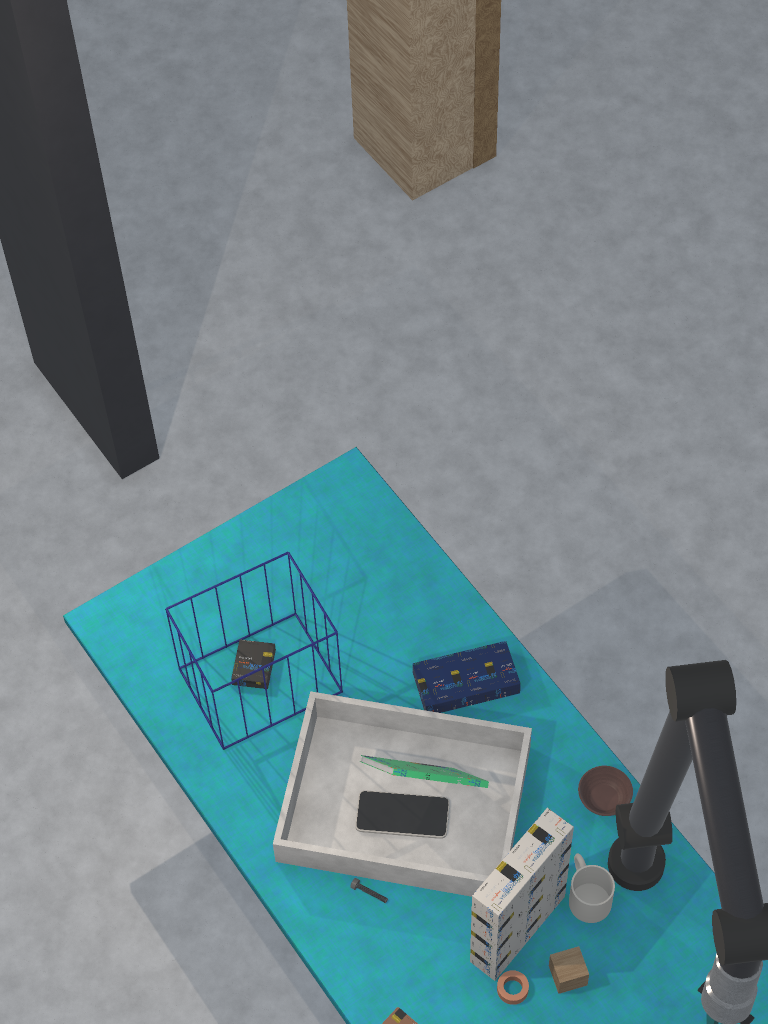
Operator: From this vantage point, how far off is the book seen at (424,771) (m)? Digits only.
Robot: 3.49
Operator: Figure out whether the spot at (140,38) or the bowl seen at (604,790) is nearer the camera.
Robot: bowl seen at (604,790)
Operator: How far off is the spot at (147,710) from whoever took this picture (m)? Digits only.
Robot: 3.74
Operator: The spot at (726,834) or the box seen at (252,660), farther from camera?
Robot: box seen at (252,660)
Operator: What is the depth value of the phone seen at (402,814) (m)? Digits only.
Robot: 3.60
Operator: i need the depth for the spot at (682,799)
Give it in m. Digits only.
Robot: 4.36
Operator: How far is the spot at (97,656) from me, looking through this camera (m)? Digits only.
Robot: 3.80
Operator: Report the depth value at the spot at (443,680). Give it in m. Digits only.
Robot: 3.71
